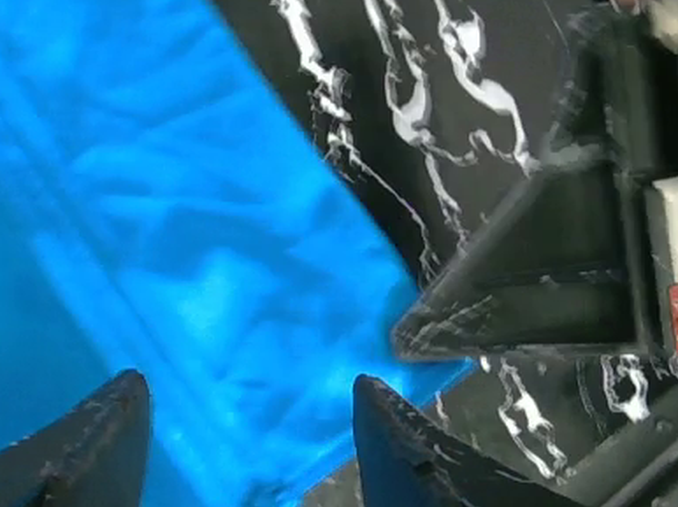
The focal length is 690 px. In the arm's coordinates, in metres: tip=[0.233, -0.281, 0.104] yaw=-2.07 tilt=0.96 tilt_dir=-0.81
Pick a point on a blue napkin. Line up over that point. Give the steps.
Blue napkin: at (2, 146)
Going straight down, the gripper lands at: (144, 368)
Offset right in the image ~ -0.048 m
Offset up in the image ~ 0.071 m
Image right, in the arm's axes = (cos(yaw), sin(yaw)) = (cos(-2.07), sin(-2.07)) = (-0.479, -0.878)
Image up, in the arm's axes = (-sin(yaw), cos(yaw)) = (0.878, -0.479)
Move = offset right * image right + offset up * image up = -0.048 * (-0.479, -0.878) + 0.071 * (0.878, -0.479) = (0.085, 0.008) m
Target = tip + move = (0.233, -0.281) + (0.085, 0.008) = (0.318, -0.273) m
Length of the move = sqrt(0.085**2 + 0.008**2) = 0.085 m
Lined up to begin with (within 0.02 m)? 0.085 >= 0.02, so no
